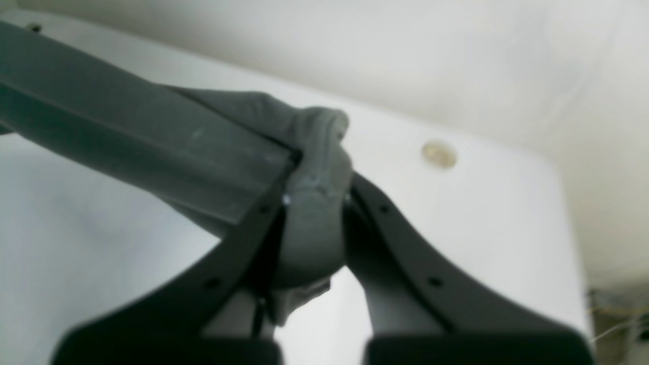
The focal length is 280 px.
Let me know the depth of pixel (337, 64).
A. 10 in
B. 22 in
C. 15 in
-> B. 22 in
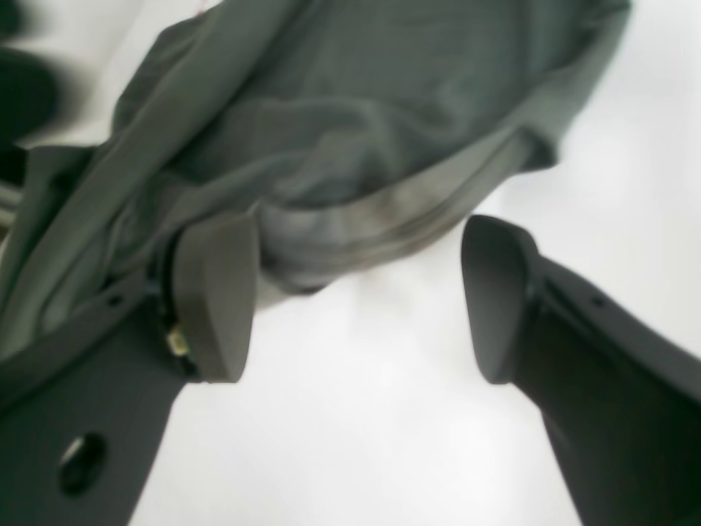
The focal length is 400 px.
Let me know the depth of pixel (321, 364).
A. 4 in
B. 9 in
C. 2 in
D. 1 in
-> B. 9 in
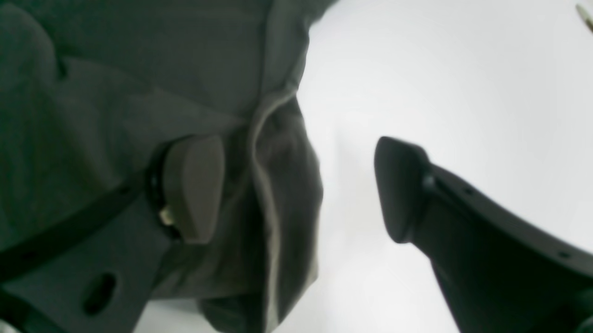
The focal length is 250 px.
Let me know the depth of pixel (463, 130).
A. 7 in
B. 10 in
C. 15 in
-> B. 10 in
